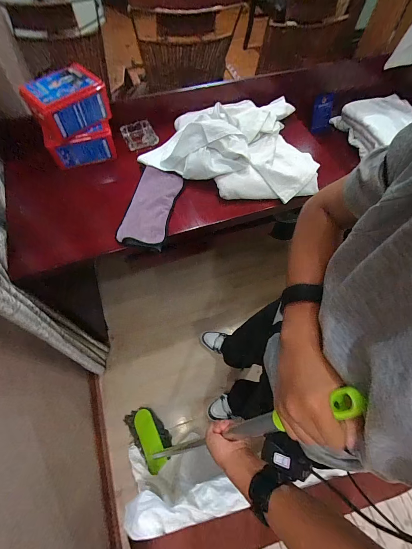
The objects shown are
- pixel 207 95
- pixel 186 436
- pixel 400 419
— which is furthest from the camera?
pixel 186 436

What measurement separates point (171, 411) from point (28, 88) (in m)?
1.290

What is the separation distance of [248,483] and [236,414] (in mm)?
811

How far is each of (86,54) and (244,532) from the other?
1.873 meters

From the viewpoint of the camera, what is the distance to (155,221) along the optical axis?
2.573ft

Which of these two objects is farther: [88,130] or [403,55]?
[403,55]

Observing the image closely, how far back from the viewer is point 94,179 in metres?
0.974

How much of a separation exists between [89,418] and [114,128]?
1.143m

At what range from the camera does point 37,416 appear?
0.791 m

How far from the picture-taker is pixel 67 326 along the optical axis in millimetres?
965

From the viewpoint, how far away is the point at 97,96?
0.802 meters

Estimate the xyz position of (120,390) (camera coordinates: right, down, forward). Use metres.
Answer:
(-0.393, 0.536, 1.229)

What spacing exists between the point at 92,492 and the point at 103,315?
2.329ft

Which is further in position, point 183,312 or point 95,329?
point 183,312

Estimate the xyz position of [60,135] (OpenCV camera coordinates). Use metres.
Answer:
(-0.447, -0.426, 0.819)

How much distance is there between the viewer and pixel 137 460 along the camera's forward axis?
111.4cm

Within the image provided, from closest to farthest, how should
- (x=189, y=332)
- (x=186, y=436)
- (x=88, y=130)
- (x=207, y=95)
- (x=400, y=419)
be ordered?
1. (x=400, y=419)
2. (x=88, y=130)
3. (x=207, y=95)
4. (x=186, y=436)
5. (x=189, y=332)

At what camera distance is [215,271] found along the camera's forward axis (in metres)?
1.533

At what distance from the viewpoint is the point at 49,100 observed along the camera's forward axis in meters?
0.753

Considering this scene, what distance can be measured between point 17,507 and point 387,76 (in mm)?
1857

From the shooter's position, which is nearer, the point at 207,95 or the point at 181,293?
the point at 207,95

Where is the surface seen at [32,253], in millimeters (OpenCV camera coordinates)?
(-718, -87, 1104)

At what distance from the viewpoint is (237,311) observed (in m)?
1.480
